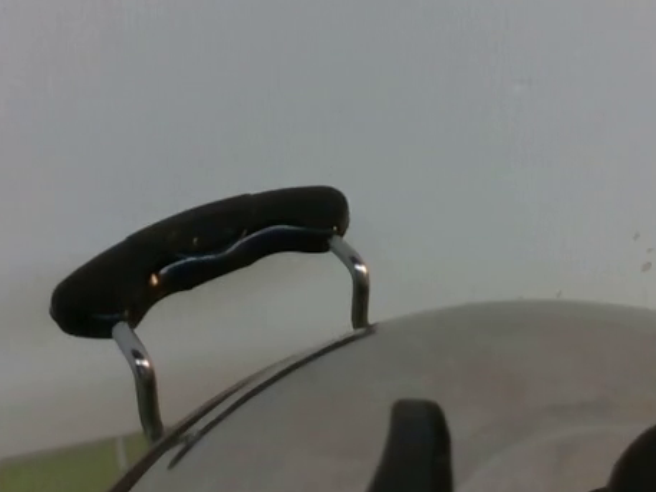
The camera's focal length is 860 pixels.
camera depth of pixel column 346, row 309: 0.404 meters
camera depth of pixel column 233, row 322: 0.388 meters
camera depth of pixel column 306, row 23: 0.318 meters
camera depth of pixel column 191, row 250: 0.255 meters
camera depth of pixel column 640, row 223: 0.423 meters
camera depth of pixel column 633, row 109: 0.381 meters
lens-to-pixel column 395, row 147 distance: 0.360 meters
